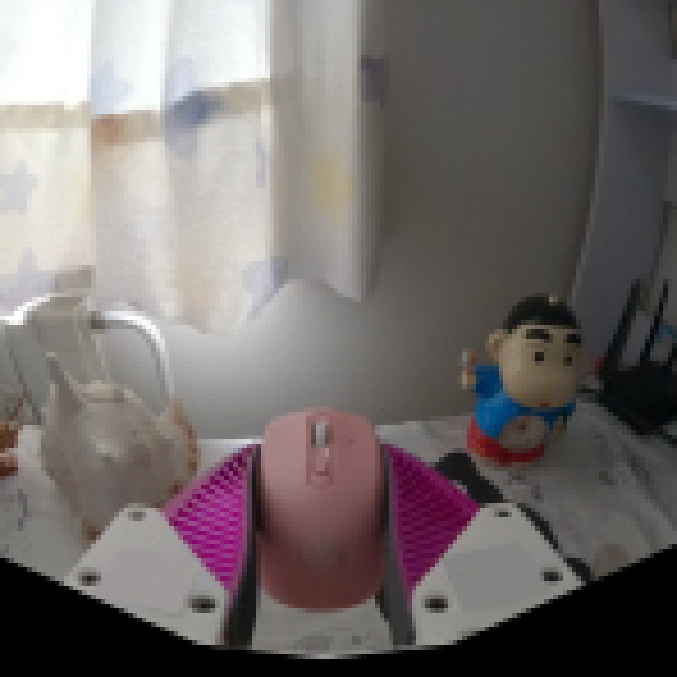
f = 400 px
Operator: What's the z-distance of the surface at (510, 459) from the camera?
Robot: 46.7cm.
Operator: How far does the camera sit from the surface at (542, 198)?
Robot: 63.5cm.
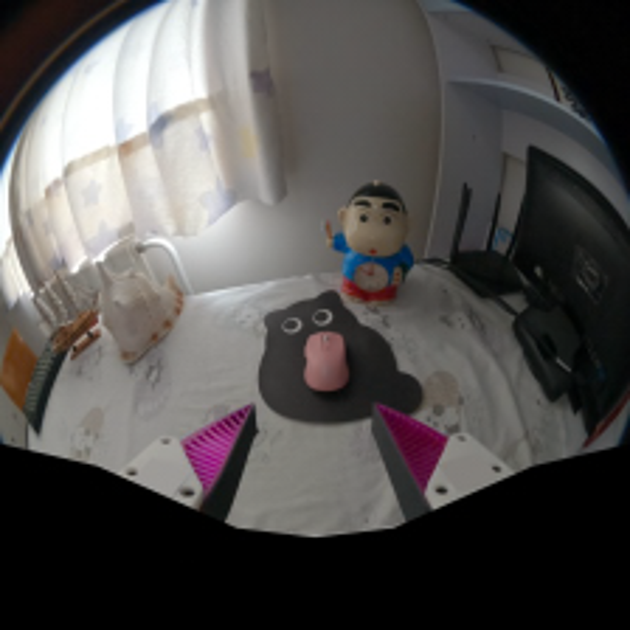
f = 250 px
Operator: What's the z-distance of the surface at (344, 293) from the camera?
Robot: 47.5cm.
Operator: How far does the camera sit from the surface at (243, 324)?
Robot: 43.8cm.
